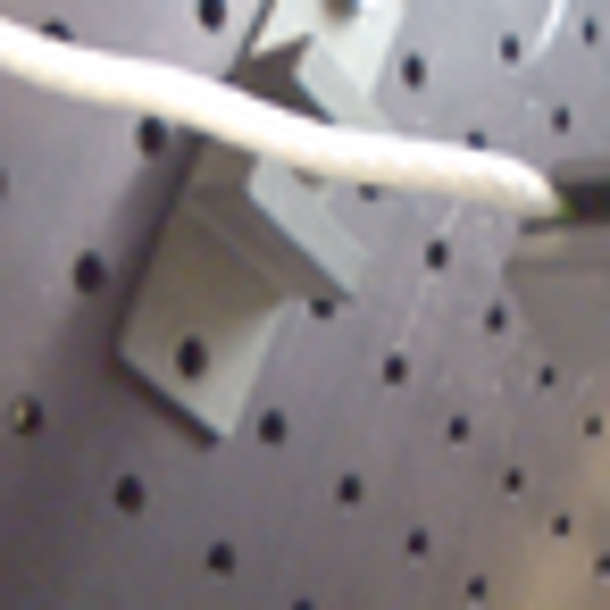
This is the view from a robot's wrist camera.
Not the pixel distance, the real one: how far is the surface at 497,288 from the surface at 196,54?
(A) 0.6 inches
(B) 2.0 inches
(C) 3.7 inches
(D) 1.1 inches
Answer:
C
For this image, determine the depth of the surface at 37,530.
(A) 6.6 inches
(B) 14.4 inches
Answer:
A
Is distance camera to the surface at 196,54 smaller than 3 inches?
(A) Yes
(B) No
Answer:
B
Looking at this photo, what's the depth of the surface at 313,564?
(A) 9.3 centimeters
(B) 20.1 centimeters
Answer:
B
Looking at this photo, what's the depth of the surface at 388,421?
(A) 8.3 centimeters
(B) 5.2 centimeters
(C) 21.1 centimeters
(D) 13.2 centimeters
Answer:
C
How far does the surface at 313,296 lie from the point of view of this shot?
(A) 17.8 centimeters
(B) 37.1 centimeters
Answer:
A
